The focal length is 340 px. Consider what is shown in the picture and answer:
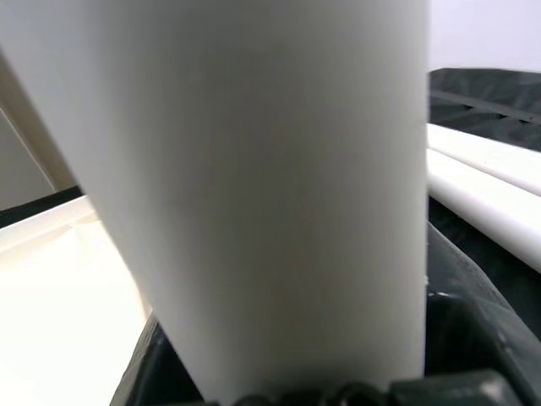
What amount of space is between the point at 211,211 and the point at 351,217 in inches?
0.82

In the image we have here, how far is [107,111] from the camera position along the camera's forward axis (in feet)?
0.159

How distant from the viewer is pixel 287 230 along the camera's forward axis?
0.051m

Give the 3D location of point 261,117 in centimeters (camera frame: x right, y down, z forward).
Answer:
(-0.1, -1.1, 4.5)

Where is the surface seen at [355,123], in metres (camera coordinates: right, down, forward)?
(0.012, -0.010, 0.047)

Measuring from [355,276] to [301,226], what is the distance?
14 millimetres

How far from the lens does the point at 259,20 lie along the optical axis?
0.042 m

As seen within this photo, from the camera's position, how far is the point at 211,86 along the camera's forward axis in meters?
0.046

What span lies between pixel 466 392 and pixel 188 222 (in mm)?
48

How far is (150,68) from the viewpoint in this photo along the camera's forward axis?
0.046 m

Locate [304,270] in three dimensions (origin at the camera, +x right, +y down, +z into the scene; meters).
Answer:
(0.005, 0.011, 0.054)

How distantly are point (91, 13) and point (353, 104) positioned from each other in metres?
0.035

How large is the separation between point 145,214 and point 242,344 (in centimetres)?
2.8

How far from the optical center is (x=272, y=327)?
0.193 feet

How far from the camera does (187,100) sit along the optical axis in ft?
0.151

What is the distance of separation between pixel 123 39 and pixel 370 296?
54 mm

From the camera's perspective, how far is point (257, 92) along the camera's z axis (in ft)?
0.148

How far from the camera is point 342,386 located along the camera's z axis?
6.5cm
